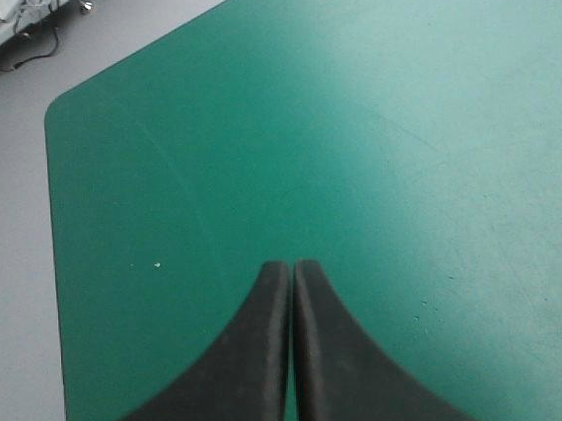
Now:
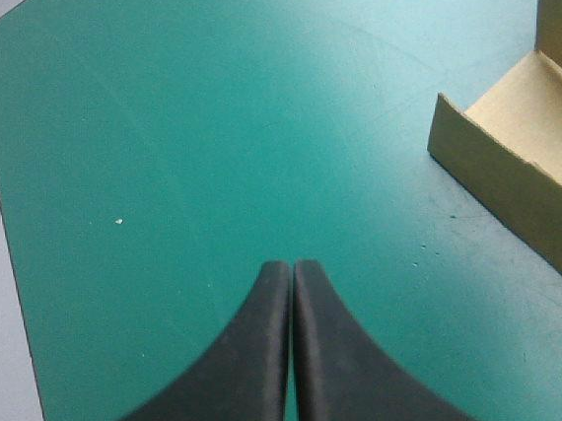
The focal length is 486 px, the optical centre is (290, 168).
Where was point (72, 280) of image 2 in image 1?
[109, 315]
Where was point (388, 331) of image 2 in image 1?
hidden
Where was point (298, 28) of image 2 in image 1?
[326, 110]
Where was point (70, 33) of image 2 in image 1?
[134, 102]
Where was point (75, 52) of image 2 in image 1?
[136, 118]
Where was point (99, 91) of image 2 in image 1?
[152, 151]
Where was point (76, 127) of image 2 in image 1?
[129, 181]
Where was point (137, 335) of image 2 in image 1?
[162, 369]
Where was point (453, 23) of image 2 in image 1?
[455, 114]
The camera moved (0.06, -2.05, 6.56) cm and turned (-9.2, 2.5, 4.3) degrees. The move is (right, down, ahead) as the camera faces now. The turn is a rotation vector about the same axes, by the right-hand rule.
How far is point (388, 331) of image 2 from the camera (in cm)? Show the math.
Same point in image 1: hidden, so can't triangulate
Depth ≈ 35.0 cm
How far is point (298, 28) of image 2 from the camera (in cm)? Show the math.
Same point in image 1: (326, 110)
Lens distortion: small
Without the rotation = (326, 110) rotated by (9.2, -2.5, -4.3) degrees = (298, 27)
Disparity in y = 27 − 28 = -1 px, too small to triangulate
Depth ≈ 43.0 cm
